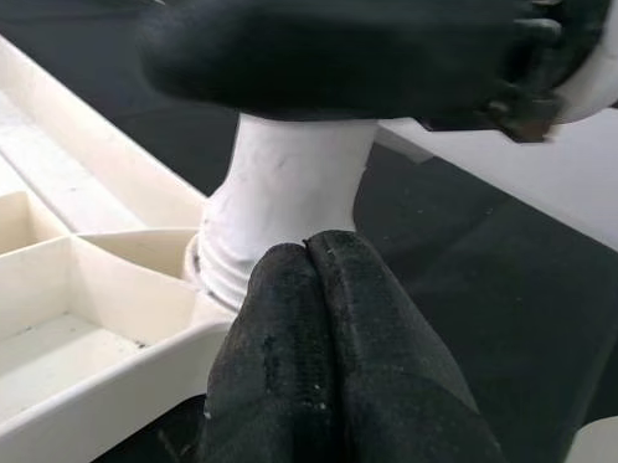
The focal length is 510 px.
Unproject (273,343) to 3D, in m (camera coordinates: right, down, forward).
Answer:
(-0.004, 0.014, 0.064)

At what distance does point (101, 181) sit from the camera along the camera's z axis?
0.230 meters

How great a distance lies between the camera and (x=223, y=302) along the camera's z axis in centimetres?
13.8

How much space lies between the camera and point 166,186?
0.197m

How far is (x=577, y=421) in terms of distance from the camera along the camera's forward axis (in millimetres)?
196

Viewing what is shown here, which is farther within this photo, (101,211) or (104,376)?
(101,211)

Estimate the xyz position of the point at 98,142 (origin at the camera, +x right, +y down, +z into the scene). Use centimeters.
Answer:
(-9.7, -4.1, 22.5)

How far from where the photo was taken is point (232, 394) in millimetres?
61

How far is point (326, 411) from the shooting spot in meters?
0.058

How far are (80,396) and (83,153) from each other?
0.528ft

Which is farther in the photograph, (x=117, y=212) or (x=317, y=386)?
(x=117, y=212)

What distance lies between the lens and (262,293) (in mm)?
74

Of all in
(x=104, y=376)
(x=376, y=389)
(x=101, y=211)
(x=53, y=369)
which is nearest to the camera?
(x=376, y=389)

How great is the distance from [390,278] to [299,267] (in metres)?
0.014

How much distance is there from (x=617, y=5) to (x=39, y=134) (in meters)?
0.255

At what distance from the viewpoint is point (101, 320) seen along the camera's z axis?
6.62 inches

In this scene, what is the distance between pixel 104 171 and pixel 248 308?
0.177 meters

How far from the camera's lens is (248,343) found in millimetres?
66

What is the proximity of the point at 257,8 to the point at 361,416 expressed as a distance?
54mm

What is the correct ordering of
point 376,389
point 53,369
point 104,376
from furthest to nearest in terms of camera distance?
1. point 53,369
2. point 104,376
3. point 376,389

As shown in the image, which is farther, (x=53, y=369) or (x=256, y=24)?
(x=53, y=369)

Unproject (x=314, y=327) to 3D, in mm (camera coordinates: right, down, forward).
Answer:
(1, 12, 66)
